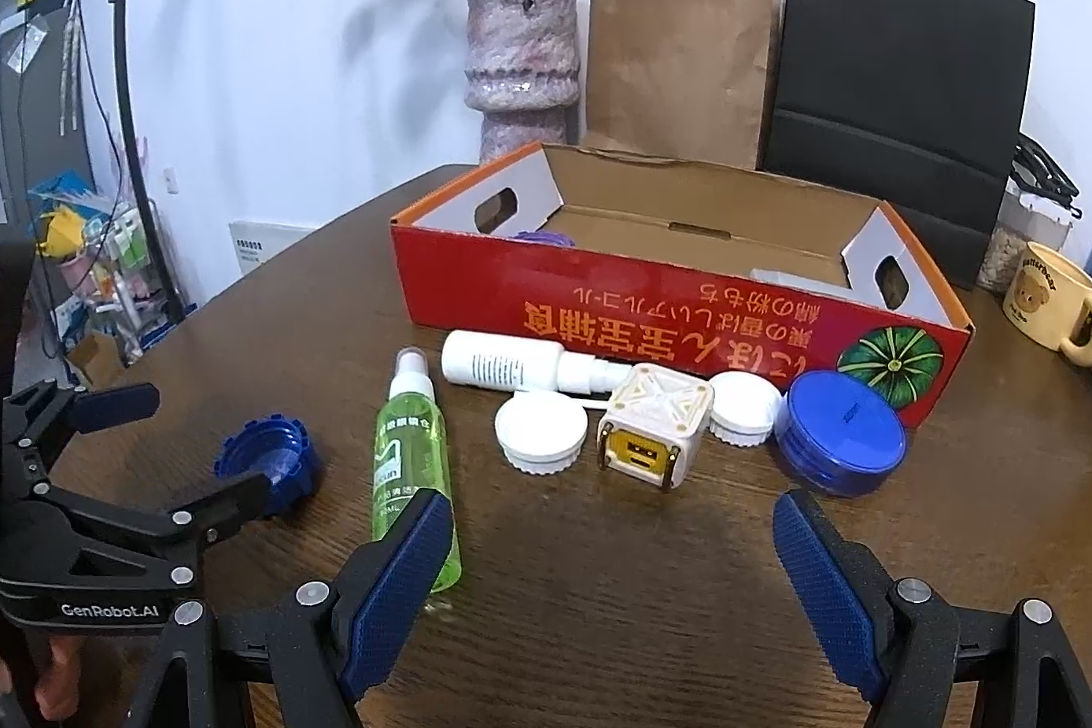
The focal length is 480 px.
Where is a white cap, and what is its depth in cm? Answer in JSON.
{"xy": [540, 429], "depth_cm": 20.9}
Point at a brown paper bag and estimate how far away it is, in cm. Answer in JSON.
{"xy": [680, 45], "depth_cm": 42.2}
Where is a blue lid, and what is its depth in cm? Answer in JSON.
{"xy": [841, 422], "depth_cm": 20.1}
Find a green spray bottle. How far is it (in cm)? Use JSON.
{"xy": [408, 425], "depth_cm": 18.3}
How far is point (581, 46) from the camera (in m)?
0.49
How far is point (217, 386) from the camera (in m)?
0.23
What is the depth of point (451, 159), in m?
0.64
